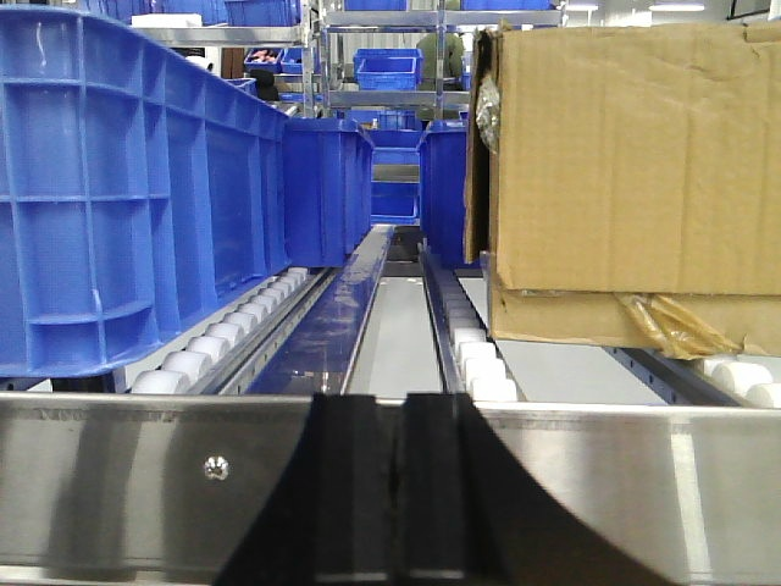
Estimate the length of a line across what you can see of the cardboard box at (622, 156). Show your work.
Actual span ≈ 19.1 cm
Edge pixels: (622, 28), (622, 346)
Apparent span = 346 - 28 = 318 px
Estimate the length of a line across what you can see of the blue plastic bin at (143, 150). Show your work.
Actual span ≈ 15.7 cm
Edge pixels: (143, 37), (143, 357)
Apparent span = 357 - 37 = 320 px
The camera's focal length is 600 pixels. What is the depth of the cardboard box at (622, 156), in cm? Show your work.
Depth = focal length × actual span / apparent span = 600 × 19.1 / 318 = 36.0 cm
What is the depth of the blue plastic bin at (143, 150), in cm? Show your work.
Depth = focal length × actual span / apparent span = 600 × 15.7 / 320 = 29.4 cm
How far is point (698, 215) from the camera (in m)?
0.365
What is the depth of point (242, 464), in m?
0.231
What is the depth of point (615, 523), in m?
0.232
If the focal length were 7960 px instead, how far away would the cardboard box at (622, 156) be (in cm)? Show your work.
Depth = focal length × actual span / apparent span = 7960 × 19.1 / 318 = 478.1 cm
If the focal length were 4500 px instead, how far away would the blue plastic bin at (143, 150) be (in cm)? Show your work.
Depth = focal length × actual span / apparent span = 4500 × 15.7 / 320 = 220.8 cm
